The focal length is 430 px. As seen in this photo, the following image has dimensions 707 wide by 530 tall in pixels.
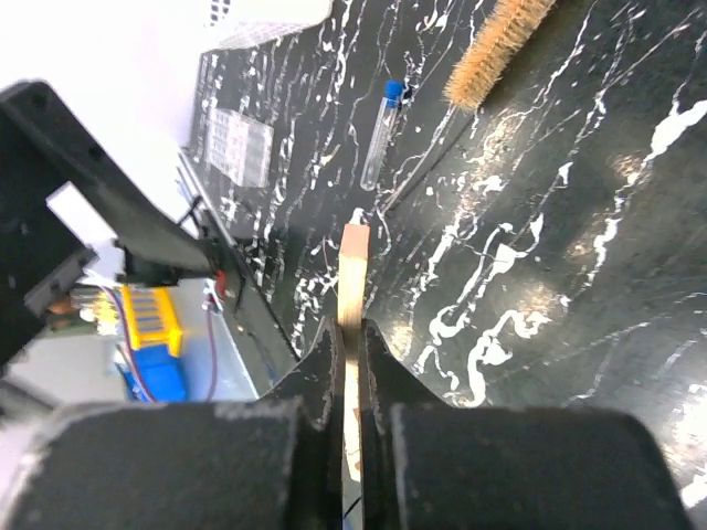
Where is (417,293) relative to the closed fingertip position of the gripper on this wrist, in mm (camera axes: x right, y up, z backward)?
(47, 1, -185)

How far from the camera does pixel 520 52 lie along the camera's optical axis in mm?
252

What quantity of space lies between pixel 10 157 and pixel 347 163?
0.255 meters

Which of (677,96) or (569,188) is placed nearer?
(677,96)

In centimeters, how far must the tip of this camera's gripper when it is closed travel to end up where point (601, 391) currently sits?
15.7

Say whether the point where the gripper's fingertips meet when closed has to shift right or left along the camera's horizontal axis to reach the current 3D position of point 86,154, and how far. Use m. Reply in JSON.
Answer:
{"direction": "left", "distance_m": 0.133}

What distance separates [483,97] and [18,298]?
11.19 inches

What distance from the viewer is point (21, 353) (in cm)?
22.0

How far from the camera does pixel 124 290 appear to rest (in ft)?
3.202

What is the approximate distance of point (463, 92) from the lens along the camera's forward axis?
10.55 inches

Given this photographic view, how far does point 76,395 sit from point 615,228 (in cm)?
287.6

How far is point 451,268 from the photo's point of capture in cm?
30.5

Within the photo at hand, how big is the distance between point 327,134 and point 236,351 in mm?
372

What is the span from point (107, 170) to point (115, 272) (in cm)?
38.6

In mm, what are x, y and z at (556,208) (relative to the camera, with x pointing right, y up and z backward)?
(111, 34, -240)

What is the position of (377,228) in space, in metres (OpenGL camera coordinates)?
(0.016, 0.036, -0.370)

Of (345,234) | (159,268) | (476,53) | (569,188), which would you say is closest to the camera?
(345,234)

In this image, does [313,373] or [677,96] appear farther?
[677,96]

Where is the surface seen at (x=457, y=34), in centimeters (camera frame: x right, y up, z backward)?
(6.7, 15.9, -29.0)

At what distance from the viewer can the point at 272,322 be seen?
545 millimetres

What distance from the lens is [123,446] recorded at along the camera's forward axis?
3.2cm

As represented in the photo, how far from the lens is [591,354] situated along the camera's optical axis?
22.8 centimetres

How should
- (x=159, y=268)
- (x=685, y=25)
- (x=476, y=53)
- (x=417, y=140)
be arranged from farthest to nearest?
1. (x=159, y=268)
2. (x=417, y=140)
3. (x=476, y=53)
4. (x=685, y=25)

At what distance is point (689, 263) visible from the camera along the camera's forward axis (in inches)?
7.54

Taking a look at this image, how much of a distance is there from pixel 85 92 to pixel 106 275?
37.5cm

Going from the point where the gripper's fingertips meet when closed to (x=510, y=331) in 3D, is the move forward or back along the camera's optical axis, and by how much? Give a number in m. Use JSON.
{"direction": "forward", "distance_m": 0.119}

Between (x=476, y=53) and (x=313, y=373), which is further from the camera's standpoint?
(x=476, y=53)
